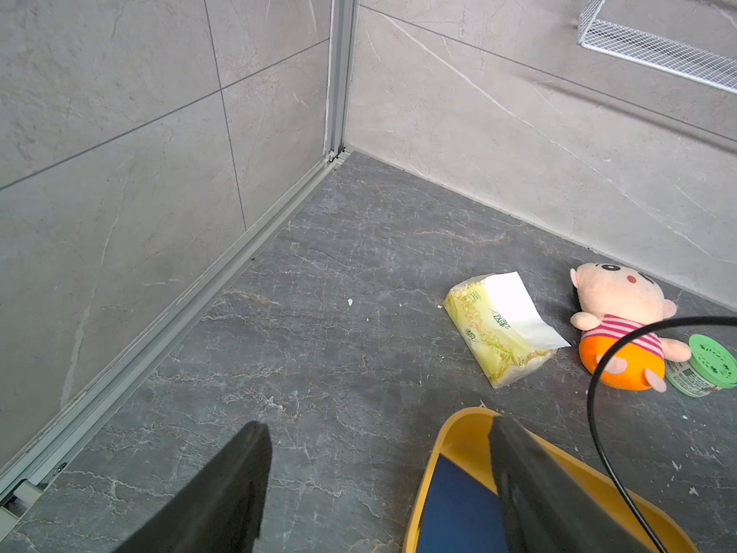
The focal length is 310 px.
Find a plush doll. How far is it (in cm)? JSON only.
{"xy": [618, 294], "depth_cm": 41.8}
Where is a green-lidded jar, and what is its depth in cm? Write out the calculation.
Pixel: (710, 373)
Edges: (685, 393), (726, 349)
Span in the image = √((726 − 685)² + (393 − 349)²) = 60 px
Physical span ≈ 8.0 cm
Distance = focal length × physical span ÷ span in the image = 310 × 8.0 ÷ 60 = 41.3 cm
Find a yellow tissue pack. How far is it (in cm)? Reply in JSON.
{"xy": [511, 340], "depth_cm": 37.6}
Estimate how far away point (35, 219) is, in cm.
25.1
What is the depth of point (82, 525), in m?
0.252
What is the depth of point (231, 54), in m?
0.371
